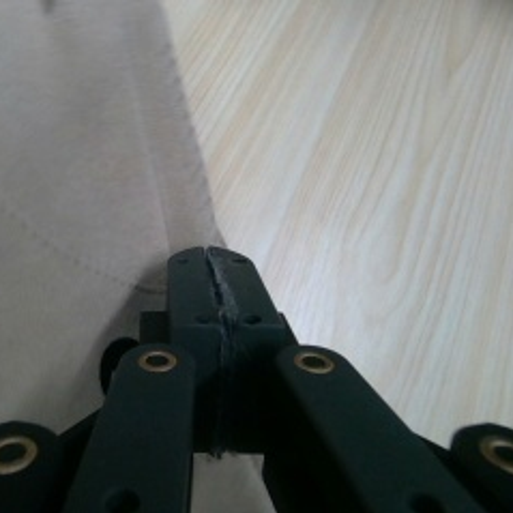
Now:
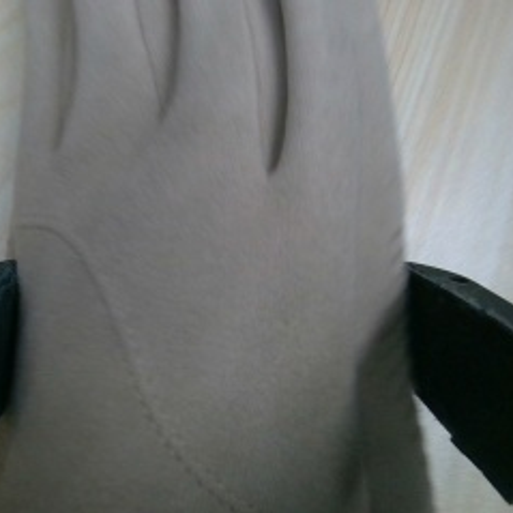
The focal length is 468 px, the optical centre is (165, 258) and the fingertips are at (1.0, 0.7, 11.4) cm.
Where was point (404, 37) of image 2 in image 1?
[232, 42]
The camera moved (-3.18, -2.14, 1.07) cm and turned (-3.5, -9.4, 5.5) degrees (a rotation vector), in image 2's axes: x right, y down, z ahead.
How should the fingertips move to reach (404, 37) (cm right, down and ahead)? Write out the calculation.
In image 1: (232, 42)
Lens distortion: small
Without the rotation = (232, 42) rotated by (3.5, 9.4, -5.5) degrees = (292, -12)
Shift in x = 292 - 404 = -112 px
Pixels from centre = 292 - 165 = 127 px
Depth = (focal length × move right - pixels from centre × move ahead) / shift = (468 × (-3.18) - 127 × 1.07) / (-112) = (-1488.24 - 135.89) / (-112) = -1624.13 / (-112) = 14.5 cm
Right of the camera = (x - centre x) × depth / focal length = (404 - 165) × 14.5 / 468 = 7.4 cm
Down from the camera = (y - centre y) × depth / focal length = (37 - 258) × 14.5 / 468 = -6.8 cm
Offset = (right, down, depth) - fingertips = (7.4, -6.8, 14.5) - (1.0, 0.7, 11.4) = (6.4, -7.5, 3.1) cm
Between the fingers? no
